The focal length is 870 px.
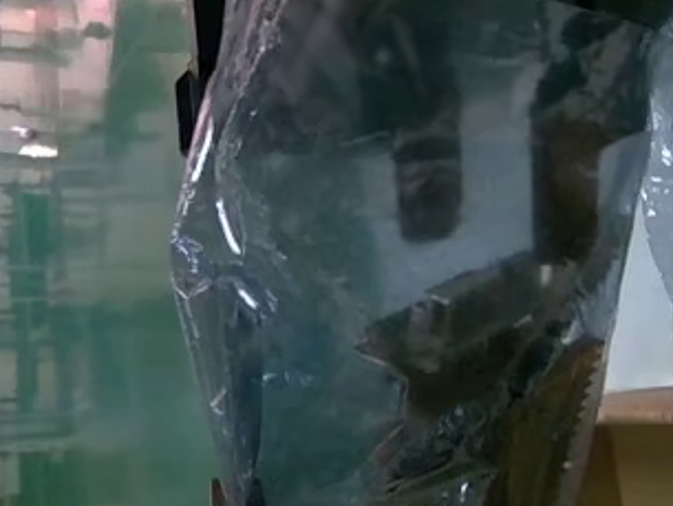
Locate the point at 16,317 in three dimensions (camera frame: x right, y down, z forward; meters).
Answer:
(-2.078, 0.422, 5.449)

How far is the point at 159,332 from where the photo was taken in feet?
11.34

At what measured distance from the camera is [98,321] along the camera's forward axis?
410.5 centimetres

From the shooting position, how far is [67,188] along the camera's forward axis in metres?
4.51

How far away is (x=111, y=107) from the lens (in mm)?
3920

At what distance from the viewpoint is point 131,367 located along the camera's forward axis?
3720 mm

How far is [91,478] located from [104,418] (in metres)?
0.36

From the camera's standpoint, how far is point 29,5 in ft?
16.91

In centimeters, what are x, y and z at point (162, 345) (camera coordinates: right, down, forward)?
(-69.7, 36.9, 343.2)

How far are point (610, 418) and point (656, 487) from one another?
7.89 inches

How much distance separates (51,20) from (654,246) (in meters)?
4.87

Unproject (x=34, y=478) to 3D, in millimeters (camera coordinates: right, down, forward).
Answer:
(-1798, 1345, 5050)

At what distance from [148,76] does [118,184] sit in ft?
1.90

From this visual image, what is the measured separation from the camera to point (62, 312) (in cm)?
457.7

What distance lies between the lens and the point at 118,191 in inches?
152.31

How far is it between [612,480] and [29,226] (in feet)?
16.84

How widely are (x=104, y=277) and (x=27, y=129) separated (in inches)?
68.65

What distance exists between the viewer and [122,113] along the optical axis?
3806 mm
